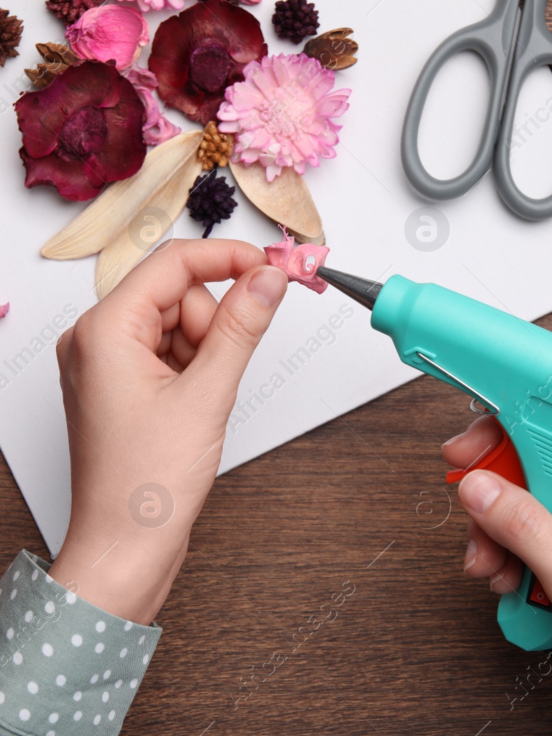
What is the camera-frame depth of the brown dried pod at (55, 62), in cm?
61.1
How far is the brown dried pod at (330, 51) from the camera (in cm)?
61.6
